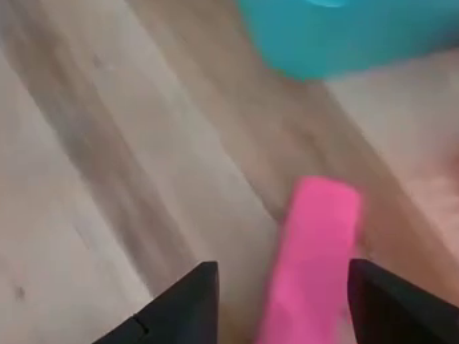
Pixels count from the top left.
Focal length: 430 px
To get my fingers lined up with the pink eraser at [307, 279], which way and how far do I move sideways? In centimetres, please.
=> 0.6 to the right
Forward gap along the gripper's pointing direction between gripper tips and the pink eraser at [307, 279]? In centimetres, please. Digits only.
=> 1.0
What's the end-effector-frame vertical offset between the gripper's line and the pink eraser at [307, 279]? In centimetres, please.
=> 0.7 down
